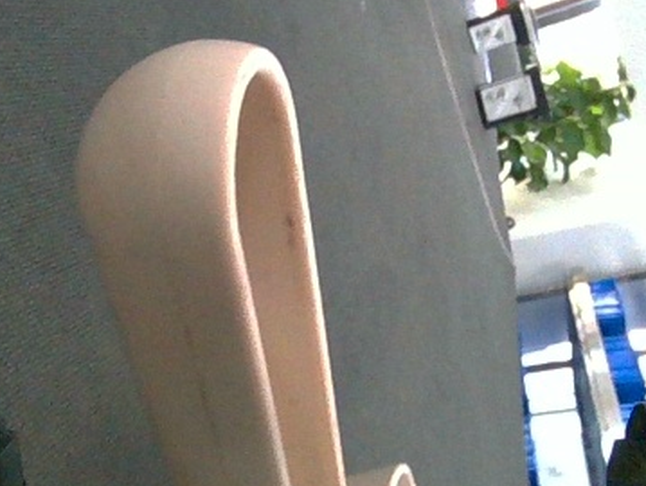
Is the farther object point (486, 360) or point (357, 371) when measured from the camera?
point (486, 360)

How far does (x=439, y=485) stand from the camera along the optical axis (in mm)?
545

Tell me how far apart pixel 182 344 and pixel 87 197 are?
0.059ft

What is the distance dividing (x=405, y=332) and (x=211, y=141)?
1.607ft

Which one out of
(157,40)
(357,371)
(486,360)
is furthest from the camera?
(486,360)

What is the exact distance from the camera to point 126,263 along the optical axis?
0.071 meters

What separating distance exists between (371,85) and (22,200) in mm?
480

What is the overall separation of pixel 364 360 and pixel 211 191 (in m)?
0.381

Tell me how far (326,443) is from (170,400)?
6.3cm

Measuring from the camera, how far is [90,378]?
18.8 centimetres

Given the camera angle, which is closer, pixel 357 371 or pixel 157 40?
pixel 157 40

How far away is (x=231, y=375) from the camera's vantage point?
0.075 metres

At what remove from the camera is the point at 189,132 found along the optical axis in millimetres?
69

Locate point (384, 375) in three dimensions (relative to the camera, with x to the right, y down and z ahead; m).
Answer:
(0.038, 0.085, 0.471)

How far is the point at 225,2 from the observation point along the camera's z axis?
13.62 inches

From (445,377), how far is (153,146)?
1.993 feet

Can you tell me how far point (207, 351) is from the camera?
74 millimetres

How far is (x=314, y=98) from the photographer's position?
0.454 m

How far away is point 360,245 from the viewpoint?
0.486 m

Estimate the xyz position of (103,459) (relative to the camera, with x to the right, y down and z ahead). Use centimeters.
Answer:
(-5.8, 5.8, 18.6)

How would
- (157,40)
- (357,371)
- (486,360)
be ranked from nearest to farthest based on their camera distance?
(157,40) < (357,371) < (486,360)

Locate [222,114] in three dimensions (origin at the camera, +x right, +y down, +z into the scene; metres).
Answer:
(-0.010, -0.013, 0.070)
